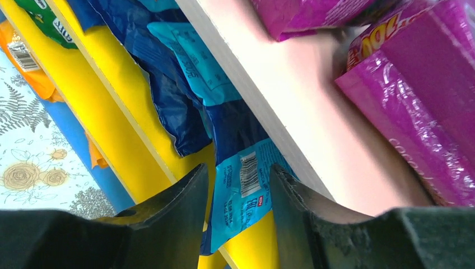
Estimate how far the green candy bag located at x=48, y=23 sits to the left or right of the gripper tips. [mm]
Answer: The TCP must translate sideways to align with the green candy bag located at x=48, y=23, by 248 mm to the left.
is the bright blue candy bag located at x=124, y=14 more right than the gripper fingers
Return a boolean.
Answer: False
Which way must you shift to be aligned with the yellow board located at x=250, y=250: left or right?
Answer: In this image, the yellow board located at x=250, y=250 sits on the gripper's right.
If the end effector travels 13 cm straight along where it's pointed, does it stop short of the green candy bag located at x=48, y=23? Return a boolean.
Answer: True
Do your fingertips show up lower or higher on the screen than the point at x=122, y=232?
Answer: In the picture, the fingertips appear higher than the point at x=122, y=232.
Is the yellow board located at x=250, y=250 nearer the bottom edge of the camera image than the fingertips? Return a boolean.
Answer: True.
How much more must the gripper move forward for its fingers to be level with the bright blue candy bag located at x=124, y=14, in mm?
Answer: To be level with the bright blue candy bag located at x=124, y=14, the gripper must still advance 108 mm.
